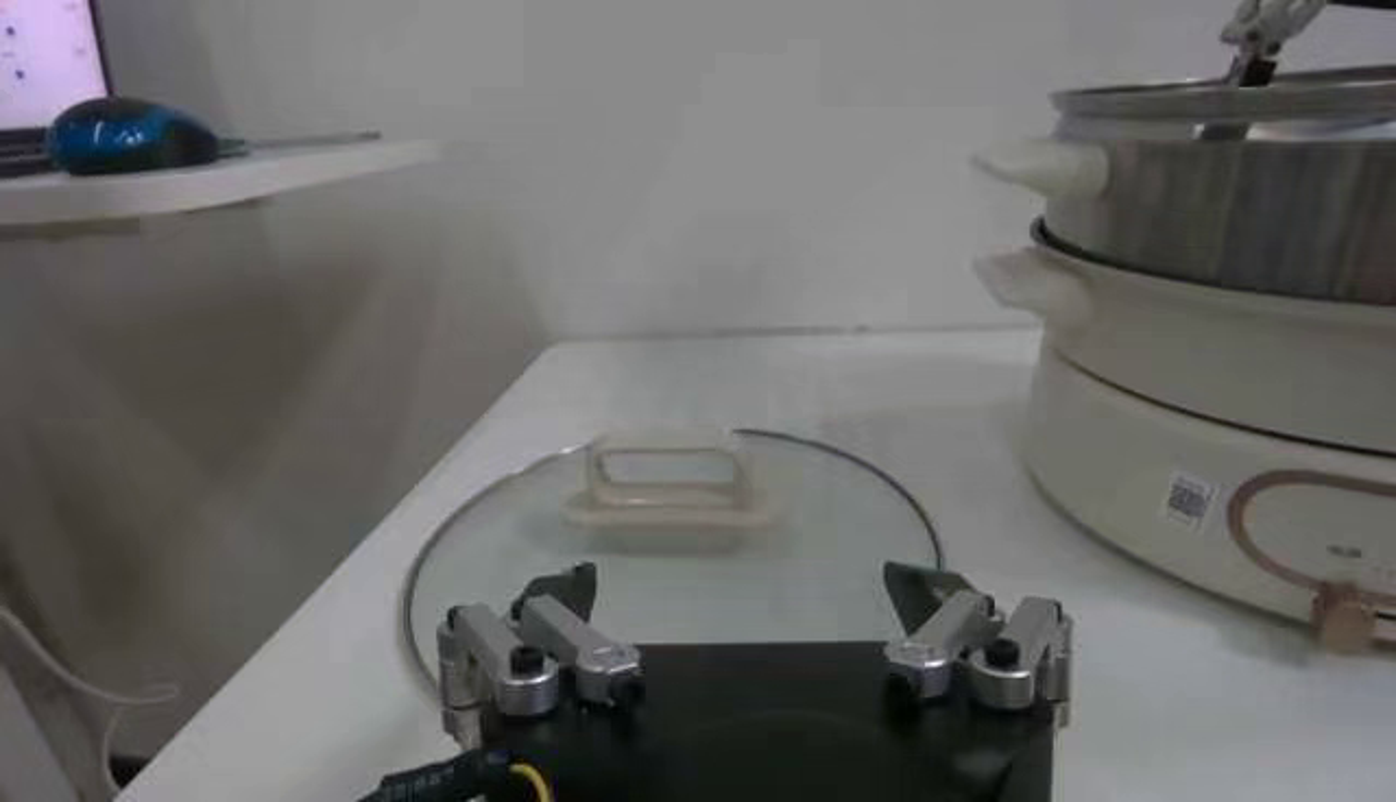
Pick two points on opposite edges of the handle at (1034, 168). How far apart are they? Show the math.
Physical size ≈ 5.7 cm
Opposite edges: (980, 168), (1109, 168)
Size in the image = 1109 - 980 = 129 px
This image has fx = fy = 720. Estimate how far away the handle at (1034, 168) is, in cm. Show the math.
Distance from the camera = focal length × physical size / size in the image = 720 × 5.7 / 129 = 31.8 cm
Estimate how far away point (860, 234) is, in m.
0.678
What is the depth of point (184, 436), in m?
0.813
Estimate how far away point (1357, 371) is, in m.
0.257
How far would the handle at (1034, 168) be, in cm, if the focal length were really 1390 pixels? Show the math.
Distance from the camera = focal length × physical size / size in the image = 1390 × 5.7 / 129 = 61.4 cm
